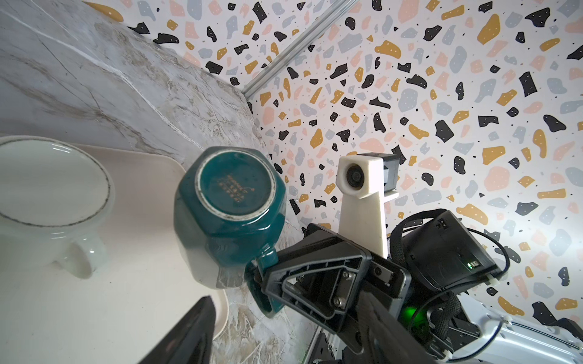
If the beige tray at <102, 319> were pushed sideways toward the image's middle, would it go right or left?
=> right
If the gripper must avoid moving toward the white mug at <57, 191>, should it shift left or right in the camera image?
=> right
